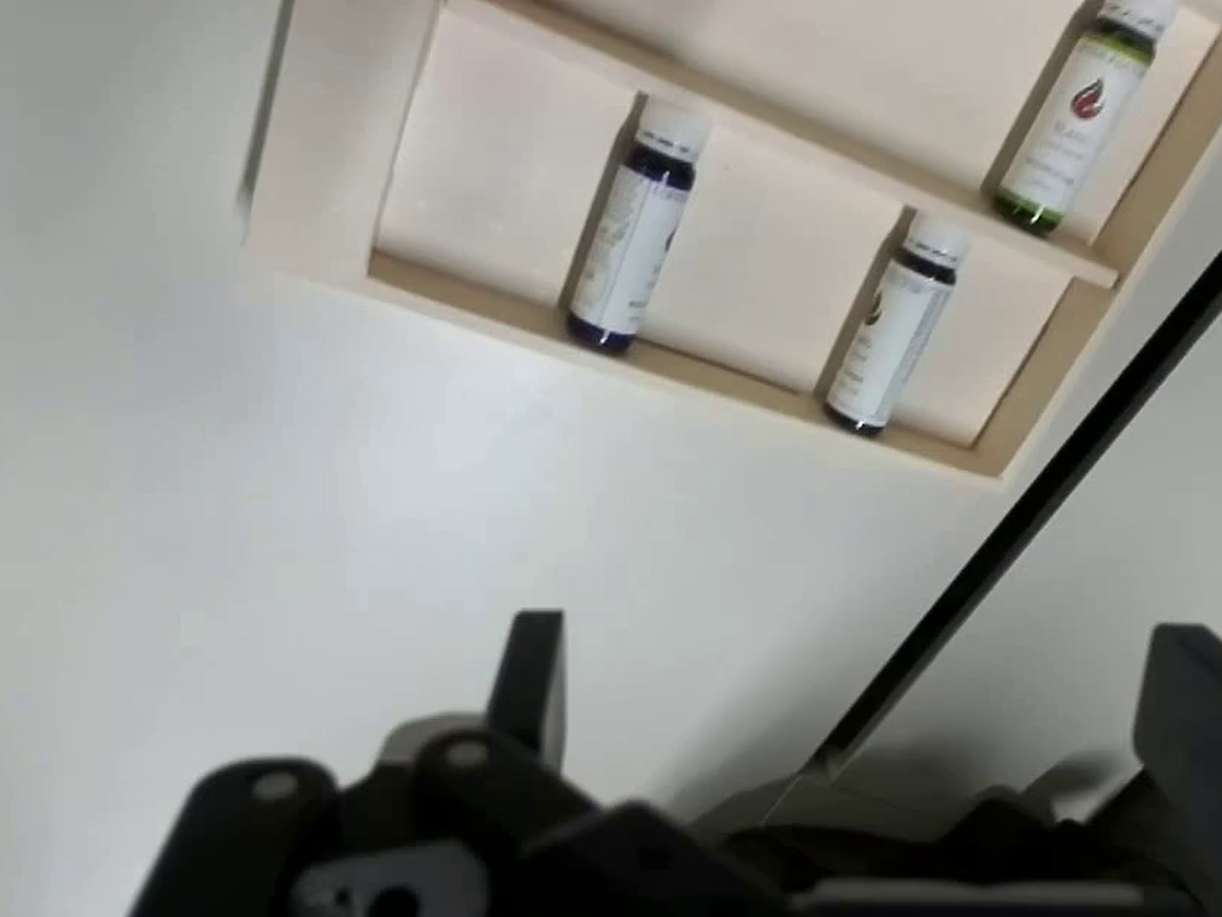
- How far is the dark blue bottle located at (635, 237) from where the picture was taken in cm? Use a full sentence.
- Looking through the camera, the dark blue bottle located at (635, 237) is about 34.1 centimetres away.
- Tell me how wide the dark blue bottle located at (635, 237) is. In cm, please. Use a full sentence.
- The breadth of the dark blue bottle located at (635, 237) is about 2.4 centimetres.
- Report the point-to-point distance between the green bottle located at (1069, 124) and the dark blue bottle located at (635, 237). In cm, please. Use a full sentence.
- Going straight from the green bottle located at (1069, 124) to the dark blue bottle located at (635, 237) covers 14.5 centimetres.
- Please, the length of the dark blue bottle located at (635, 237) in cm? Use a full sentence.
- Measured along its longest side, the dark blue bottle located at (635, 237) is about 7.8 centimetres.
